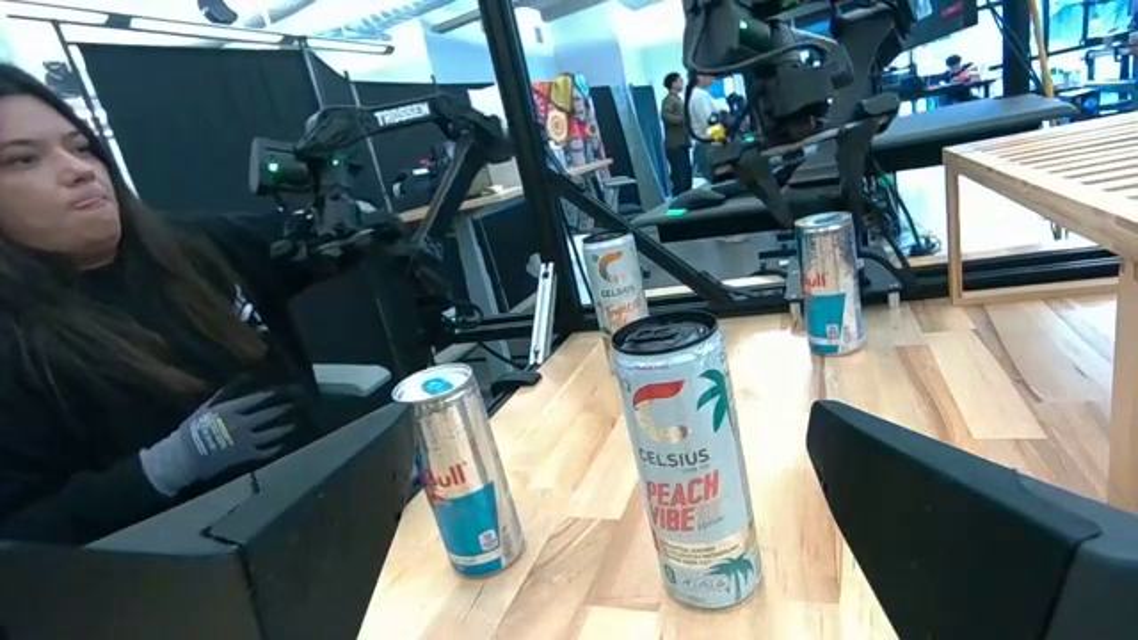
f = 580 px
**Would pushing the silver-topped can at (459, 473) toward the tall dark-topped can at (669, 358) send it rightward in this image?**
yes

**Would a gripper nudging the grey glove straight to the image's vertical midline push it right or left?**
right

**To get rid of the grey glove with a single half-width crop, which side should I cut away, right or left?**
left

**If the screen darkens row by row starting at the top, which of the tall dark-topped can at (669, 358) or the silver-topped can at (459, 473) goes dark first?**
the tall dark-topped can

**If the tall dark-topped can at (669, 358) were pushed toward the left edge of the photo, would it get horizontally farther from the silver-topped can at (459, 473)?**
no

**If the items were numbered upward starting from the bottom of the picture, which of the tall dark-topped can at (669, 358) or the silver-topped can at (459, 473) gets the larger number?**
the tall dark-topped can

